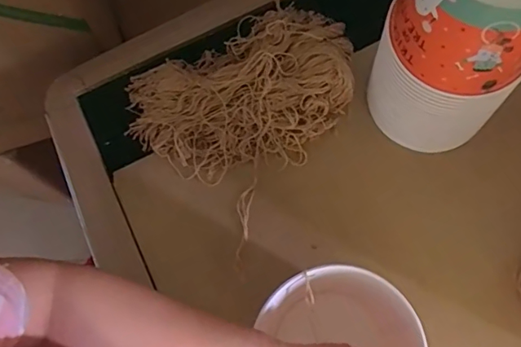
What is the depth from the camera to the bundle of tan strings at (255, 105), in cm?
67.7
